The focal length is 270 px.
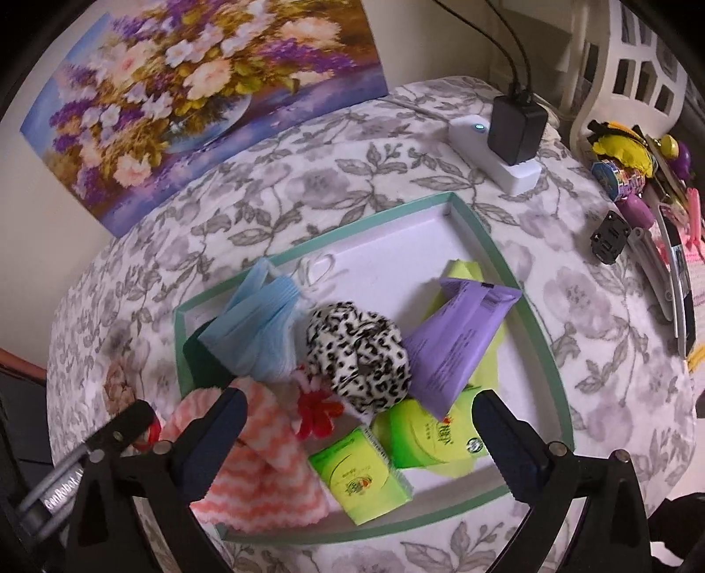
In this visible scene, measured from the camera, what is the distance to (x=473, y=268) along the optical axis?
0.656 ft

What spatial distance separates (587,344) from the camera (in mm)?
165

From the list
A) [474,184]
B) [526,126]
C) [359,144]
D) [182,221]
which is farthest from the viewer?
[182,221]

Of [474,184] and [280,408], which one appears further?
[474,184]

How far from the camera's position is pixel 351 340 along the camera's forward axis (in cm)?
16.0

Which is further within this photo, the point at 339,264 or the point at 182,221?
the point at 182,221

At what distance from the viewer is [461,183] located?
0.241m

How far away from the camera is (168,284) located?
0.285 metres

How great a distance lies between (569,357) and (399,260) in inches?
6.58

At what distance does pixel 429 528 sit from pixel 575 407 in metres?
0.147

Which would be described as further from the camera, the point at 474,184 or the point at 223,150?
the point at 223,150

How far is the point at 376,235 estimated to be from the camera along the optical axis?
230mm

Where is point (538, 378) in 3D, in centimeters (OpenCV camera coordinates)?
(13.3, 5.0, 16.2)

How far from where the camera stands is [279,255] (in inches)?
8.63

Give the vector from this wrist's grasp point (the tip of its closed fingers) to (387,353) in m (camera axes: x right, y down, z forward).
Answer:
(0.016, -0.012, 0.024)

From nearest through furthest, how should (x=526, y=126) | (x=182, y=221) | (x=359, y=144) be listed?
(x=526, y=126)
(x=359, y=144)
(x=182, y=221)

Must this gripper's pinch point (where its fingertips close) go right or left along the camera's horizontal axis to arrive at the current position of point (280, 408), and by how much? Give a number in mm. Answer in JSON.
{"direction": "left", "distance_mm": 53}

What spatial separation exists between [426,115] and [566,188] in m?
0.203

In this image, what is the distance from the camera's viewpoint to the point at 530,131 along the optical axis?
0.160 meters

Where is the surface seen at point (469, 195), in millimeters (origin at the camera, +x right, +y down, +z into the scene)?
(110, -113, 234)

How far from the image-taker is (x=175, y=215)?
0.335 meters

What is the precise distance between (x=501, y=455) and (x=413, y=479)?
0.115m

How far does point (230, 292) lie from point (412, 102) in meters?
0.358

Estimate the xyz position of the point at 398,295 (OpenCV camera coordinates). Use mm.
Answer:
(32, -11, 213)

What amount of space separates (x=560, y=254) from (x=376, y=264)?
0.574ft

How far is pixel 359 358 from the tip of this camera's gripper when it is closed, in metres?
0.028

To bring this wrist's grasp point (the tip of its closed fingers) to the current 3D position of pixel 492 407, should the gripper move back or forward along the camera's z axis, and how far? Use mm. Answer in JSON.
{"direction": "back", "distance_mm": 43}
